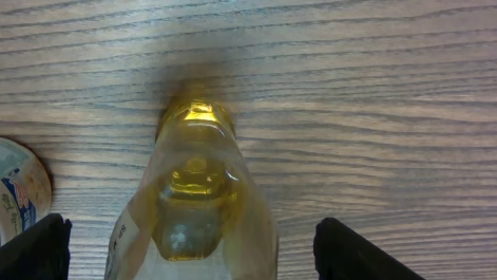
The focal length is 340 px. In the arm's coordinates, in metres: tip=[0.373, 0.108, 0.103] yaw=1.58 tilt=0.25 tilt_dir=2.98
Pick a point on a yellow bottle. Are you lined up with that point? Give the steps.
Yellow bottle: pixel (193, 252)
Spot straight below the gripper: (193, 134)
Offset right in the image ~ -0.003 m
Offset up in the image ~ 0.012 m, ignoring height (the point only appears below the landing spot because of the viewpoint)
Image right, in the arm's axes = (cos(yaw), sin(yaw)) = (cos(1.58), sin(1.58)) = (-0.009, 1.000)
Image up, in the arm's axes = (-sin(yaw), cos(yaw)) = (-1.000, -0.009)
Move = offset right * image right + offset up * image up = -0.003 * (-0.009, 1.000) + 0.012 * (-1.000, -0.009) = (-0.012, -0.003) m
Goal = tip + move = (0.373, 0.108) + (-0.012, -0.003) = (0.361, 0.105) m
Length of the move = sqrt((-0.012)**2 + (-0.003)**2) = 0.012 m
Lined up (within 0.02 m)? 0.012 < 0.02, so yes
